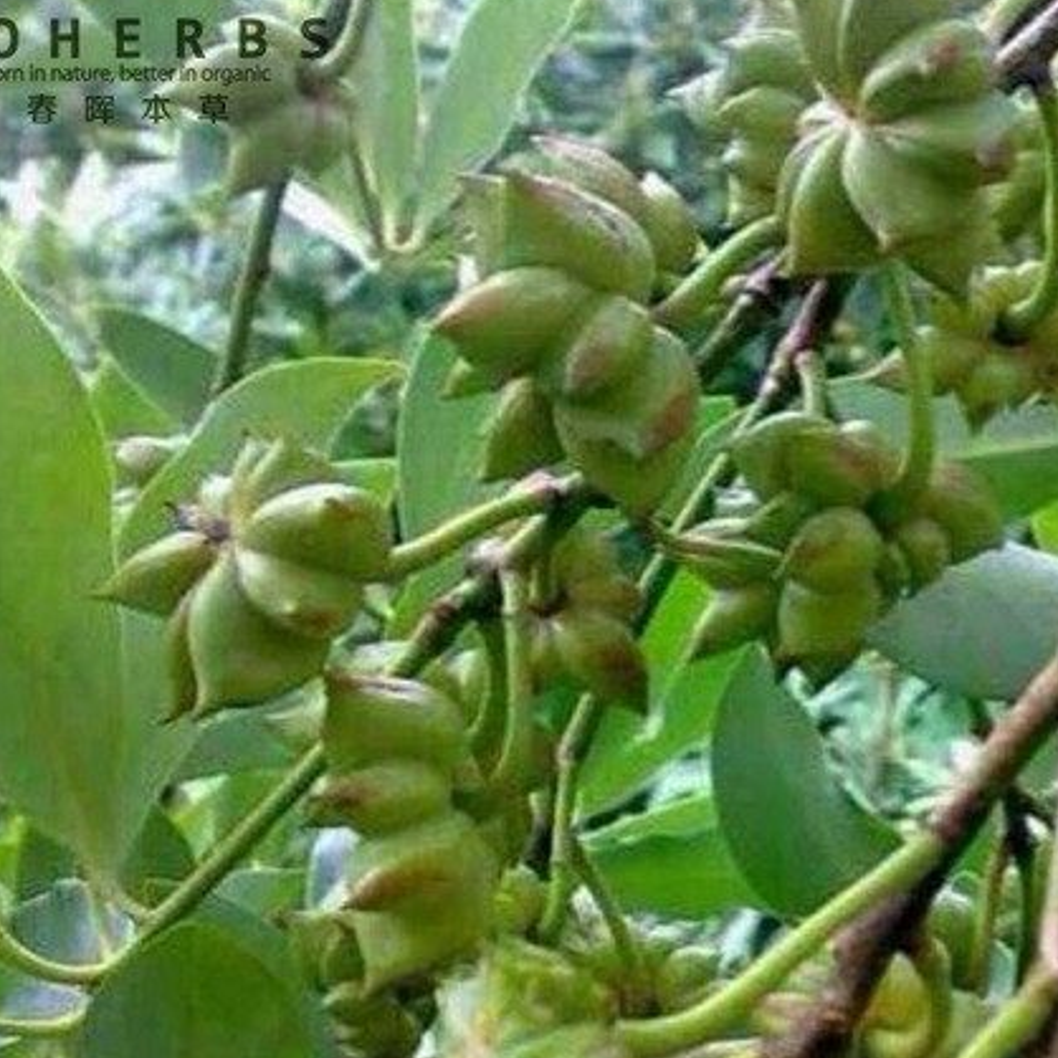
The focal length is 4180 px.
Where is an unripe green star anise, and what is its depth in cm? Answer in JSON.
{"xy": [578, 325], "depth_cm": 48.4}
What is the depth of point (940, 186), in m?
0.483
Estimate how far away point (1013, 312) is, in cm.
55.3
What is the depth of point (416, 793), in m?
0.474
